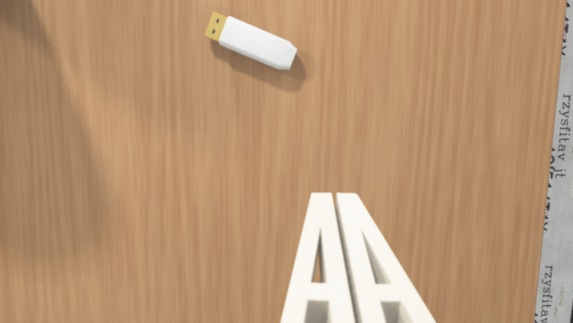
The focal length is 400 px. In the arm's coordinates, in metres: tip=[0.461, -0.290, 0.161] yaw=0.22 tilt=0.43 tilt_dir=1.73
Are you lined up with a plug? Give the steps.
Plug: at (251, 41)
Going straight down, the gripper lands at: (295, 141)
Gap right in the image ≈ -0.026 m
Gap up in the image ≈ 0.055 m
Image right, in the arm's axes = (cos(yaw), sin(yaw)) = (cos(0.22), sin(0.22)) = (0.976, 0.218)
Image up, in the arm's axes = (-sin(yaw), cos(yaw)) = (-0.218, 0.976)
Move = gap right · image right + gap up · image up = -0.026 · (0.976, 0.218) + 0.055 · (-0.218, 0.976) = (-0.037, 0.048) m
Target = tip + move = (0.461, -0.290) + (-0.037, 0.048) = (0.424, -0.242) m
Length of the move = √((-0.037)² + 0.048²) = 0.061 m
Lined up (within 0.02 m)? 0.061 ≥ 0.02, so no
